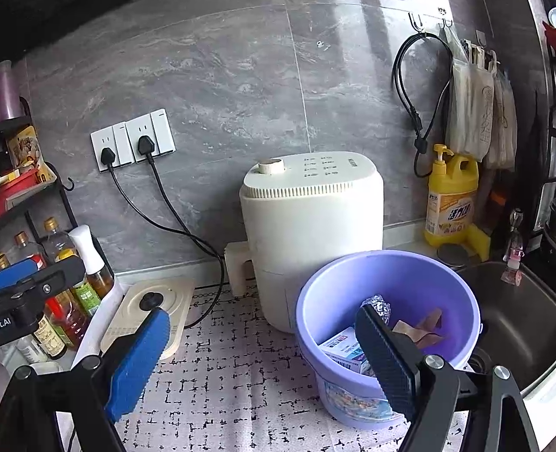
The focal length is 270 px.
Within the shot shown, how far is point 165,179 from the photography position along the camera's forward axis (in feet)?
1.664

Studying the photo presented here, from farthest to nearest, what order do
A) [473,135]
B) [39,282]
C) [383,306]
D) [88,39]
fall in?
[473,135] > [88,39] > [383,306] > [39,282]

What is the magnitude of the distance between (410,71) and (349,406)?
612 millimetres

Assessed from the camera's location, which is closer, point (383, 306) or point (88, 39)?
point (383, 306)

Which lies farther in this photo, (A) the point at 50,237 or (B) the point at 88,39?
(A) the point at 50,237

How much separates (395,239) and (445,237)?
0.430 feet

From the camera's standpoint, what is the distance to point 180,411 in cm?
30.8

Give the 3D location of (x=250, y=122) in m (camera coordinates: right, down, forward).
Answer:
(-0.051, -0.198, 0.486)

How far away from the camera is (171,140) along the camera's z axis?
18.43 inches

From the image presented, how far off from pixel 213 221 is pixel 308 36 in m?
0.433

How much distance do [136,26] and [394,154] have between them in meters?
0.608

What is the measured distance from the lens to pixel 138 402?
0.316 m

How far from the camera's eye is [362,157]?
1.326 ft

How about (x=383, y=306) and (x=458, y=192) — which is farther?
(x=458, y=192)

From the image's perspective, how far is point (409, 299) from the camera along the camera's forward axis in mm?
319

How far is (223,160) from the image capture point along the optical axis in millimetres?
510

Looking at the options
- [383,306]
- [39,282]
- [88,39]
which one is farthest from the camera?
[88,39]

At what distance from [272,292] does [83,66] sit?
58.6cm

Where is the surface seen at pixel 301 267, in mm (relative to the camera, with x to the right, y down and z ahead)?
(31, 55, 352)

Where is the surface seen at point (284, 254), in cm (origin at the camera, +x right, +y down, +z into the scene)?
(0.9, 3.7, 34.9)

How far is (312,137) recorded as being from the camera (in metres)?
0.512

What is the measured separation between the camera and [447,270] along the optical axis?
269 millimetres

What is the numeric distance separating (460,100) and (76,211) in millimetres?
909
